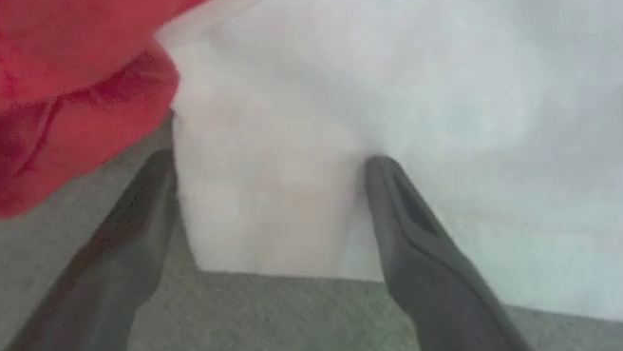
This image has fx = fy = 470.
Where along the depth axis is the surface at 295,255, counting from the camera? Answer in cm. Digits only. 9.8
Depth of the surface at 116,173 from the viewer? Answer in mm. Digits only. 90
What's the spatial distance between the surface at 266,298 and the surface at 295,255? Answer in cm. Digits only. 1.0
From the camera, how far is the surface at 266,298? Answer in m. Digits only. 0.095
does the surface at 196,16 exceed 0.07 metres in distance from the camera yep
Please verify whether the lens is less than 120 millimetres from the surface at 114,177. yep
